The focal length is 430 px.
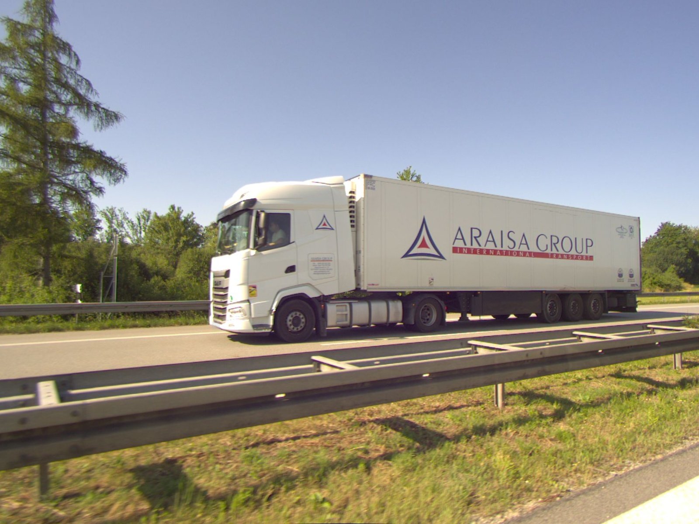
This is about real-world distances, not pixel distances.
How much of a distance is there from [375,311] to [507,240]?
5.46 m

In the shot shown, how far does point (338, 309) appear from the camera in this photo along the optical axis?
1052 centimetres

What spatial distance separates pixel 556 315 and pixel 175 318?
1450cm

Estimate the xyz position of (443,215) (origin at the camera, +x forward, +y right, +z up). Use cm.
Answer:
(1239, 270, 127)

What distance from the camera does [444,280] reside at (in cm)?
1232

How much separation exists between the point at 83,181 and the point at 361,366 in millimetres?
17605

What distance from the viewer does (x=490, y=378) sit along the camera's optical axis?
13.4 ft

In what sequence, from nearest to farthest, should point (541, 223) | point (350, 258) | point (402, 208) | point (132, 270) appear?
1. point (350, 258)
2. point (402, 208)
3. point (541, 223)
4. point (132, 270)

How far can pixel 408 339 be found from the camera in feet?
35.7

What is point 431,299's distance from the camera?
12.3 meters

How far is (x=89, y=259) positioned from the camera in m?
15.9

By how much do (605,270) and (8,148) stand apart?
22044 millimetres

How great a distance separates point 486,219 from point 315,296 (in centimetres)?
622

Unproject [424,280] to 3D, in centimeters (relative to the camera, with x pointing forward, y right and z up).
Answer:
(1191, 207, -50)

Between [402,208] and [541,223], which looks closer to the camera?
[402,208]

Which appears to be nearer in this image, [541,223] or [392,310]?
[392,310]

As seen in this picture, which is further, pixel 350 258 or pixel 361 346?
pixel 350 258

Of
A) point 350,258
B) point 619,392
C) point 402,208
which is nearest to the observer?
point 619,392

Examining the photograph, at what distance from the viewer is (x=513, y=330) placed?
12.7 meters

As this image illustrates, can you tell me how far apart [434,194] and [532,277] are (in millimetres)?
4877

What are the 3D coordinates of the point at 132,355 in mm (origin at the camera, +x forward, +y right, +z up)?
(8749, -4436, -1843)

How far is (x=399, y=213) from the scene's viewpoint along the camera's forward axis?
457 inches

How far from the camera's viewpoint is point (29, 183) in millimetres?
15963
